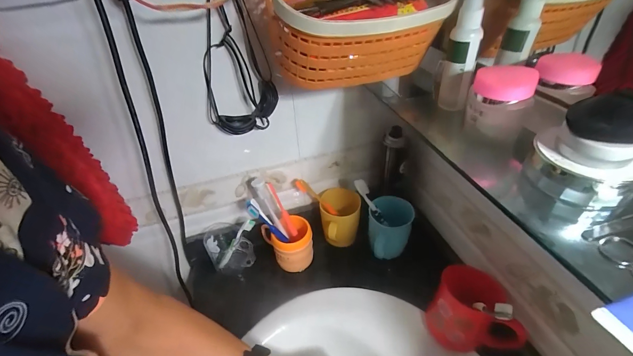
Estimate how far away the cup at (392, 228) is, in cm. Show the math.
Edges: (390, 195), (390, 259)
Real size ≈ 12.5 cm
Size in pixels = 259 - 195 = 64 px
Focal length ≈ 300 px
Depth = focal length * real size / size in pixels = 300 * 12.5 / 64 = 58.6 cm
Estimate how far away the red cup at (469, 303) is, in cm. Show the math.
Edges: (426, 325), (523, 326)
Real size ≈ 14.7 cm
Size in pixels = sqrt((523 - 426)^2 + (326 - 325)^2) = 97 px
Depth = focal length * real size / size in pixels = 300 * 14.7 / 97 = 45.5 cm
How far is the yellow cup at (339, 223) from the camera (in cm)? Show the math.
Edges: (340, 187), (340, 247)
Real size ≈ 12.4 cm
Size in pixels = 247 - 187 = 60 px
Depth = focal length * real size / size in pixels = 300 * 12.4 / 60 = 62.0 cm
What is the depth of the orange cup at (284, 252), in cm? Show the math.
Edges: (291, 215), (291, 272)
Real size ≈ 11.5 cm
Size in pixels = 272 - 215 = 57 px
Depth = focal length * real size / size in pixels = 300 * 11.5 / 57 = 60.5 cm
